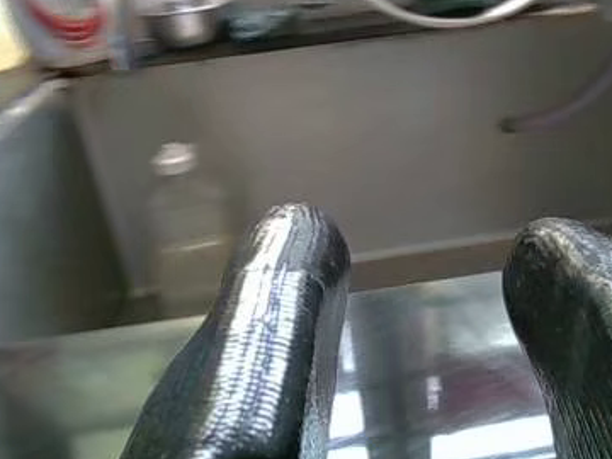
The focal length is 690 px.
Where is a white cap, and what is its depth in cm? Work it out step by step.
Location: (177, 158)
Endpoints: (153, 159), (196, 159)
Span in the image = 196 − 153 = 43 px
Actual span ≈ 3.5 cm
Depth = focal length × actual span / span in the image = 690 × 3.5 / 43 = 56.2 cm
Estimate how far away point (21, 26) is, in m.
0.560
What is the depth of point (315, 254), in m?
0.083
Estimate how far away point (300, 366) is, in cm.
6.5
